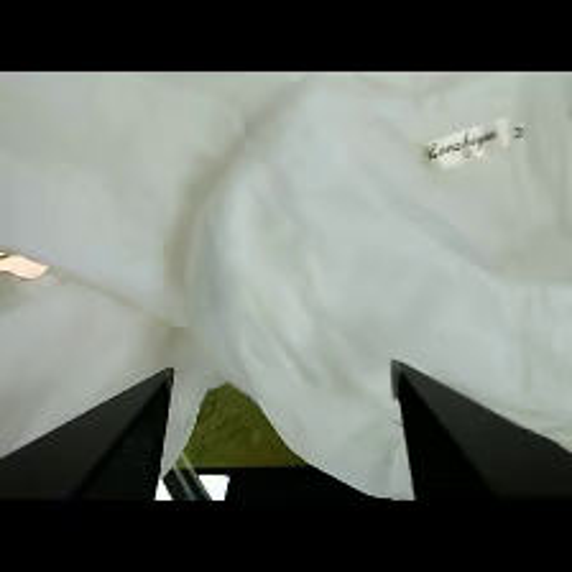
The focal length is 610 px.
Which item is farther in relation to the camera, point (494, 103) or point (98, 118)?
point (494, 103)

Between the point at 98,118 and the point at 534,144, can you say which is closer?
the point at 98,118

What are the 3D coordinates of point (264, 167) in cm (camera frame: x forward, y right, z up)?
(26.8, -0.1, 5.6)

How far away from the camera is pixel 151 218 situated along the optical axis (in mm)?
256

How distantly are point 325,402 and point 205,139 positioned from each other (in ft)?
0.424

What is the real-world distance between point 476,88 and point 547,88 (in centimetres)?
5.3

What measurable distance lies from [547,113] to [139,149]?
9.23 inches

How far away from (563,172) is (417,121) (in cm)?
11.1

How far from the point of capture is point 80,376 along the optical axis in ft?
0.853

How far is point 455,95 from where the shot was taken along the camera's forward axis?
0.313 m

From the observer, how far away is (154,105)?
9.64 inches

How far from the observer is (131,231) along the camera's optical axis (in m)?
0.253

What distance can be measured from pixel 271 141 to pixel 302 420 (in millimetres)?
126

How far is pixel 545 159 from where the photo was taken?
0.350m

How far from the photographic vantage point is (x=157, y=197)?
25.5 cm

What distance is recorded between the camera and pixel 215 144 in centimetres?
26.1

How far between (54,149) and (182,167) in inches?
2.03

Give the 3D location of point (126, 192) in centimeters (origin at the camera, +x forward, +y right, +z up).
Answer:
(24.9, -5.7, 4.2)

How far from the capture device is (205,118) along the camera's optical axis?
25.7cm

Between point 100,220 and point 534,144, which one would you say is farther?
point 534,144

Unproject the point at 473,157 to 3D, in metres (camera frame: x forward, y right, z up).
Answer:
(0.328, 0.110, 0.074)
